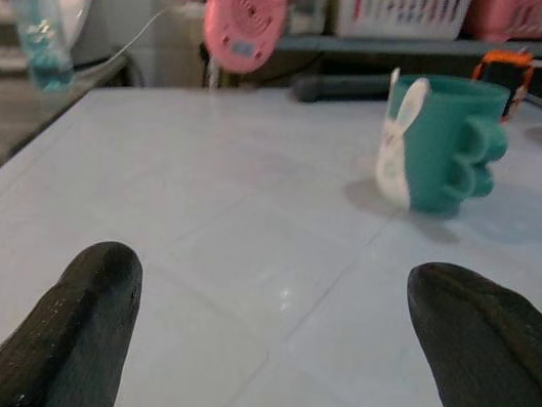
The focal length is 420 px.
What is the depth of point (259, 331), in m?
0.22
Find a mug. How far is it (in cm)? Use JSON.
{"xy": [444, 143], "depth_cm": 27.9}
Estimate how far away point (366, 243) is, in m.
0.29
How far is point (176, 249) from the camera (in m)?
0.28
